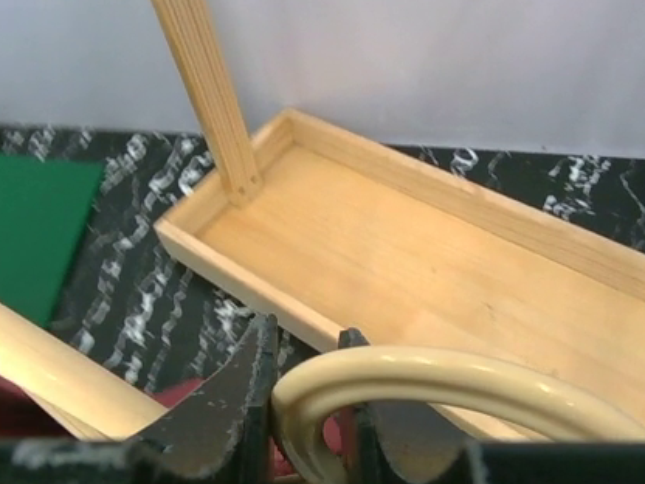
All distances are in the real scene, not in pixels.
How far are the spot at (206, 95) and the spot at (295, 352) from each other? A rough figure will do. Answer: 28 centimeters.
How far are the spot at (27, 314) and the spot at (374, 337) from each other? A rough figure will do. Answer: 40 centimeters.
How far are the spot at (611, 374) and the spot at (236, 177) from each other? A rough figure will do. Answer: 45 centimeters.
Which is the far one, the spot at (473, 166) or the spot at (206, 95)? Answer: The spot at (473, 166).
